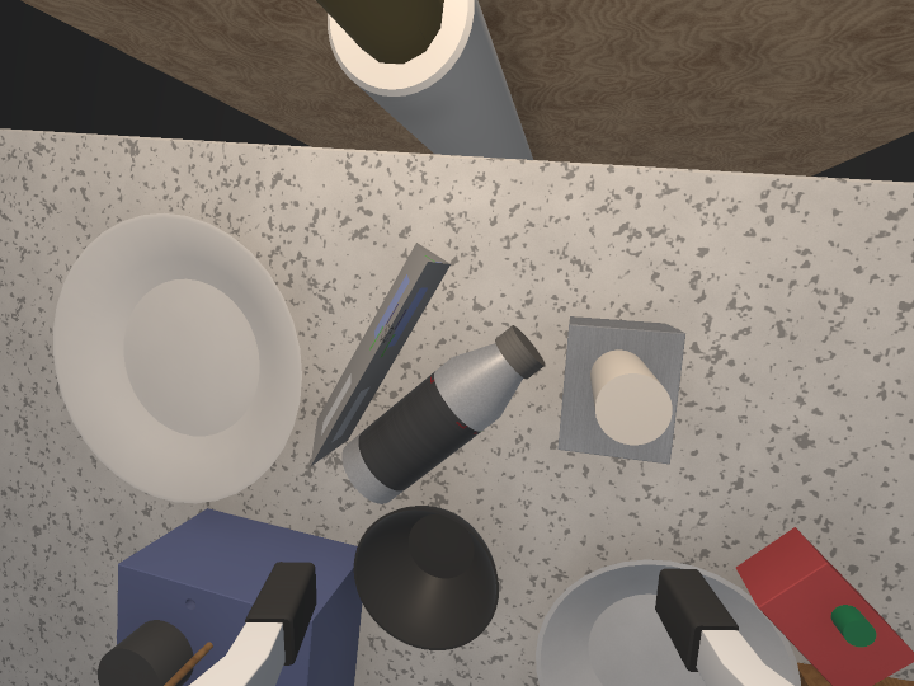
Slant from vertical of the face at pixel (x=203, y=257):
64°
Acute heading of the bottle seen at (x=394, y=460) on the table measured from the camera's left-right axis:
40°
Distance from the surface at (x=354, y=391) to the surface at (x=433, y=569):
14 centimetres
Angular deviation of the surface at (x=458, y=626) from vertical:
24°
